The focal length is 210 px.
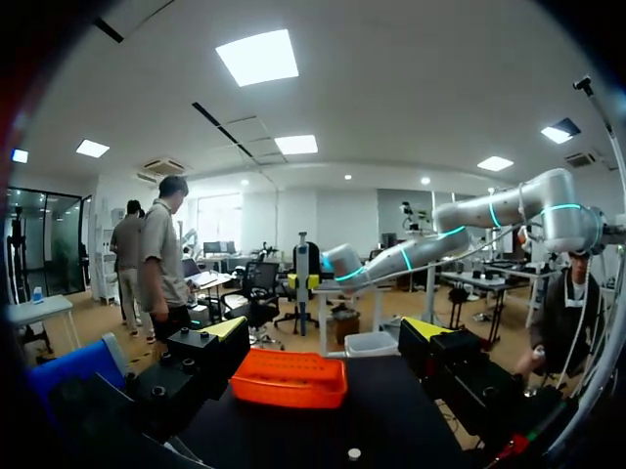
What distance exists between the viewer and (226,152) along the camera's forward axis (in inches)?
117.24

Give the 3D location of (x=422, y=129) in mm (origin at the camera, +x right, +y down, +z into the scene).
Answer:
(1356, -1568, 2286)

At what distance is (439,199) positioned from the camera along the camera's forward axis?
5299 mm

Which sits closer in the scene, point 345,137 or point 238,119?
point 238,119

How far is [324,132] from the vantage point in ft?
8.568

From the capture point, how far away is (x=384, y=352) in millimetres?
1480

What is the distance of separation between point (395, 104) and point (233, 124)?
197.5 centimetres

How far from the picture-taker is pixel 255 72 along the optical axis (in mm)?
1251

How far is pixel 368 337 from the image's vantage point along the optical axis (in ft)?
5.731

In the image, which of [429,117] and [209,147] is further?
[209,147]

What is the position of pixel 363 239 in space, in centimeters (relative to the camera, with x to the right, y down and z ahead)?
(104.6, -10.9, 527.0)

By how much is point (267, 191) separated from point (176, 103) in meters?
3.795

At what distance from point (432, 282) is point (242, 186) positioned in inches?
176.48

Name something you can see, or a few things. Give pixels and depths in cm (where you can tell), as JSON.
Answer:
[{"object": "stopper", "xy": [352, 454]}, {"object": "orange basket", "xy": [290, 377], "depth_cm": 50.2}]

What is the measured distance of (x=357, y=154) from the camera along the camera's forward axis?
3398 millimetres

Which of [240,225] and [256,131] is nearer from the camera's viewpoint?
[256,131]

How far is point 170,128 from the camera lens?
1.818 metres

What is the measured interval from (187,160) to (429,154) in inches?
170.68
